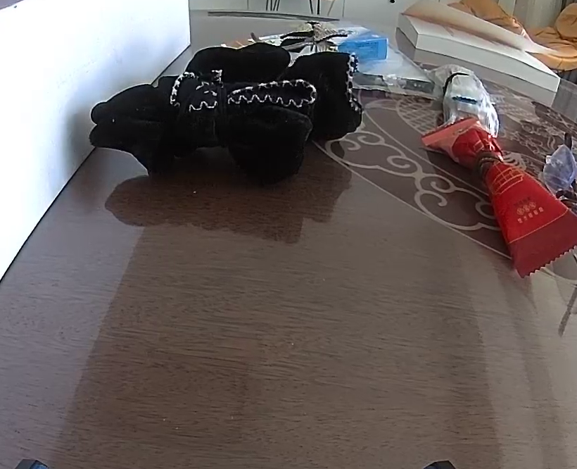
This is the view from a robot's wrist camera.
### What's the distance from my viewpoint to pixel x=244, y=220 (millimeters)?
189 millimeters.

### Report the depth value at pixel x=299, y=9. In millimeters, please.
2481 millimeters.

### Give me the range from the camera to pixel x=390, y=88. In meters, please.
0.329 meters.

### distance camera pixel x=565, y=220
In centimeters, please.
18.0 centimeters.

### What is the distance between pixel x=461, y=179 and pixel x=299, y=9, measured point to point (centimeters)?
263.9 centimeters.

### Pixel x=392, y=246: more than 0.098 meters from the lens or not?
Yes.

